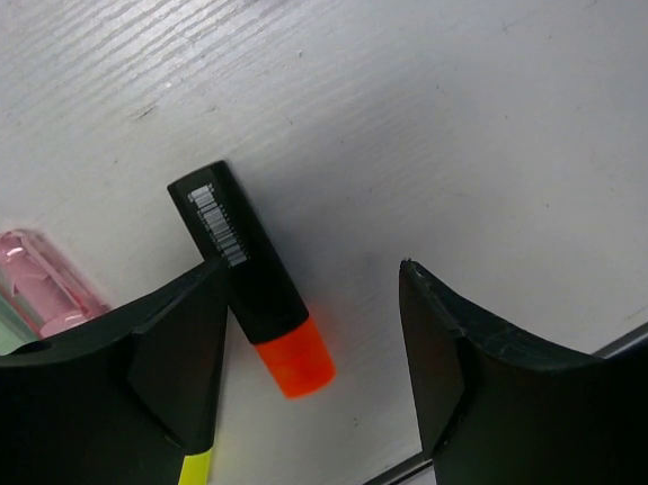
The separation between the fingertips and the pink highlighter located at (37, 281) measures 10.5 centimeters.
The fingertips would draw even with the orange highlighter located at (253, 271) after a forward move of 1.1 centimeters.
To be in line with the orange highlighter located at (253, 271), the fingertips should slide 2.3 centimeters left.
